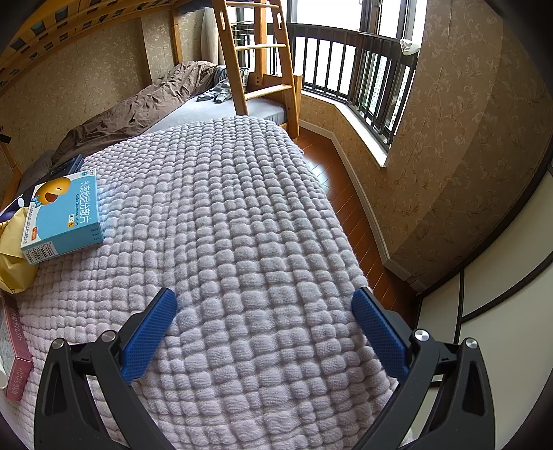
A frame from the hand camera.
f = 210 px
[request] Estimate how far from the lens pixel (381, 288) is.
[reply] Roughly 41.7 inches from the viewpoint.
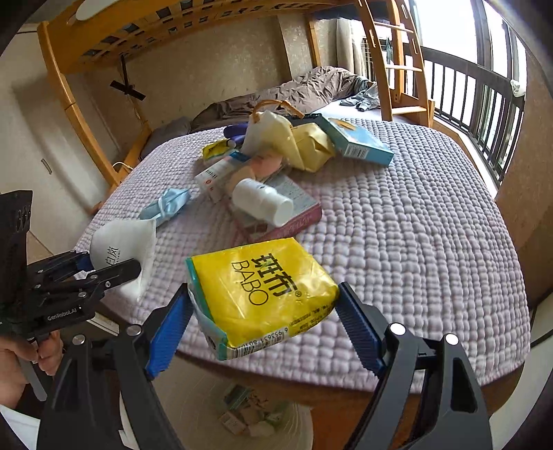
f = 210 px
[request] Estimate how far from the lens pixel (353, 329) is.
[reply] Roughly 3.4 inches from the viewpoint.
